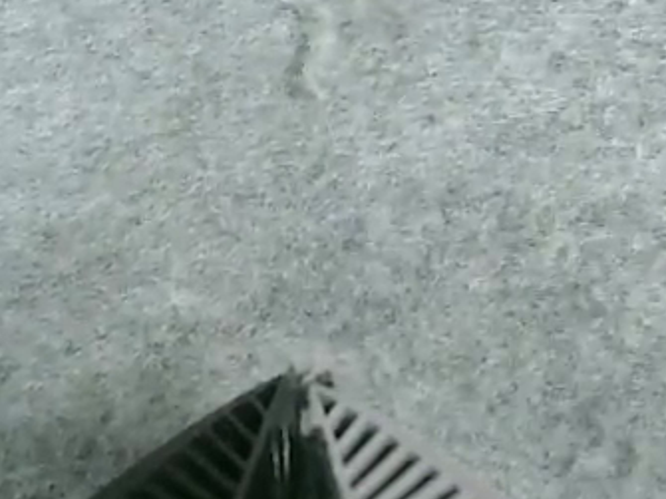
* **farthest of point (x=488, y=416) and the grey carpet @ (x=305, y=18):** the grey carpet @ (x=305, y=18)
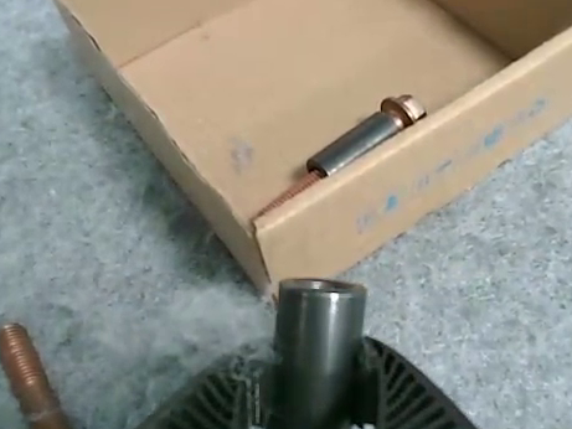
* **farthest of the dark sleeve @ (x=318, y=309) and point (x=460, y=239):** point (x=460, y=239)
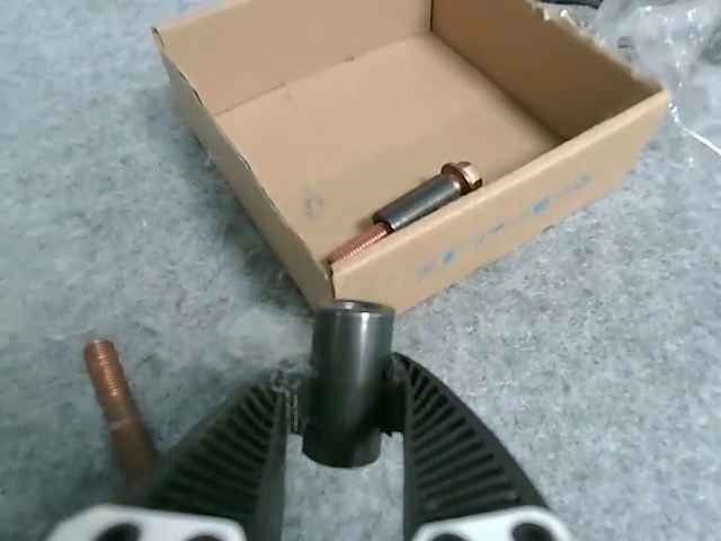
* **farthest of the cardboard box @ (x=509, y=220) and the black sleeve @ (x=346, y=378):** the cardboard box
